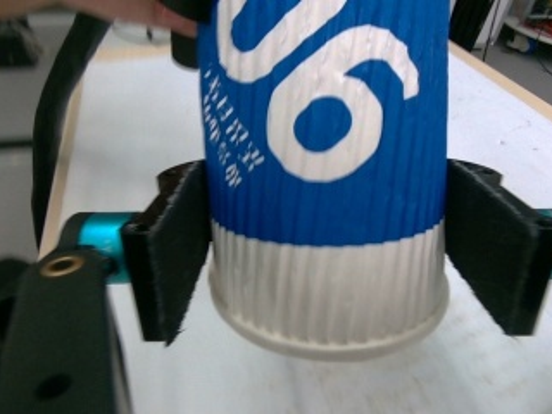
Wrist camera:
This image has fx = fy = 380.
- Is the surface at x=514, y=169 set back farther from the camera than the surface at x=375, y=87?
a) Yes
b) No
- a
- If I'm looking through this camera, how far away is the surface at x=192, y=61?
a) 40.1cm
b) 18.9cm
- b
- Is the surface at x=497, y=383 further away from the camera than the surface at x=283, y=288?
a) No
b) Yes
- b
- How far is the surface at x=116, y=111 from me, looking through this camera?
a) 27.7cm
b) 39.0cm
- b
